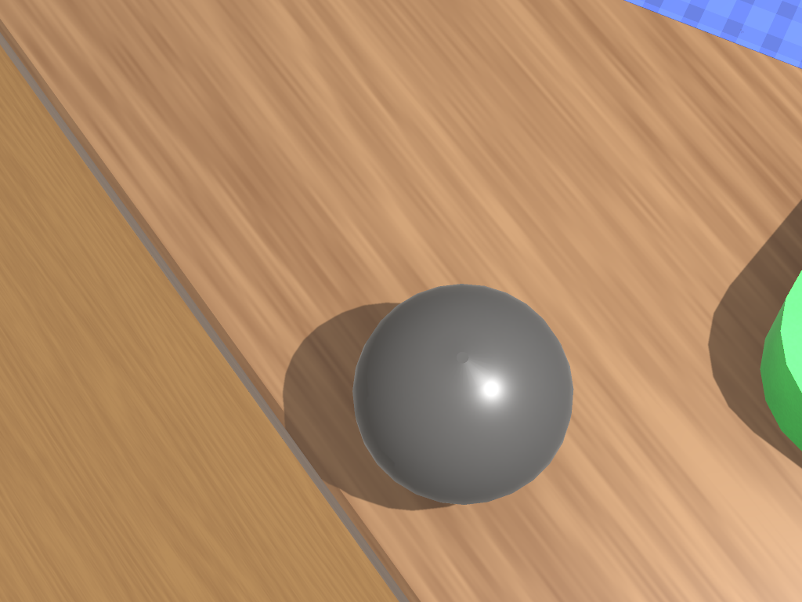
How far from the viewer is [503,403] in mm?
335

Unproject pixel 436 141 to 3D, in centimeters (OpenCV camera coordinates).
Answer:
(0.9, -4.2, 41.1)

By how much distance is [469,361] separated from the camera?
1.099 feet

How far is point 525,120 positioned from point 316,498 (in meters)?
0.677

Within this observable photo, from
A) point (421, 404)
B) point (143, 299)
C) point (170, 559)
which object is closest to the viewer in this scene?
point (421, 404)

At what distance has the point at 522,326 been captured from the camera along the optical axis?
344 mm

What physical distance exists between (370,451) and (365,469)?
26mm

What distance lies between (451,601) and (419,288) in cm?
7.9

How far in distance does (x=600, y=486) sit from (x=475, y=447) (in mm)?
52

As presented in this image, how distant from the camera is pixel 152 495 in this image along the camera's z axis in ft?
3.491

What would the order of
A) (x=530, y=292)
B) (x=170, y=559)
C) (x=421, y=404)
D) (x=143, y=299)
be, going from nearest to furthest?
(x=421, y=404)
(x=530, y=292)
(x=170, y=559)
(x=143, y=299)

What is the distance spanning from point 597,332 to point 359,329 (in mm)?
59

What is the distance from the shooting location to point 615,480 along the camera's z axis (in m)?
0.376

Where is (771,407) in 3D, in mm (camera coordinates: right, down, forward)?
(89, 26, 379)

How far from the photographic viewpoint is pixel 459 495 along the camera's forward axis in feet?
1.135

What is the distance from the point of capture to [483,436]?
0.335 m

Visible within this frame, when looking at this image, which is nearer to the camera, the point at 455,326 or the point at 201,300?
the point at 455,326

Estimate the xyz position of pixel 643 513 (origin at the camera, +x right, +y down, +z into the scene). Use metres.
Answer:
(0.058, 0.050, 0.373)

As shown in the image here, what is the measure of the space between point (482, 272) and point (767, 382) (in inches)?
2.95

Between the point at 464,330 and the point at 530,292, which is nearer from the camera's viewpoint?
the point at 464,330

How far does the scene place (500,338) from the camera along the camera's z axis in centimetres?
33.9

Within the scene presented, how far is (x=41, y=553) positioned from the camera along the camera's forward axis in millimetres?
1052

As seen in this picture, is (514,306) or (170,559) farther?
(170,559)
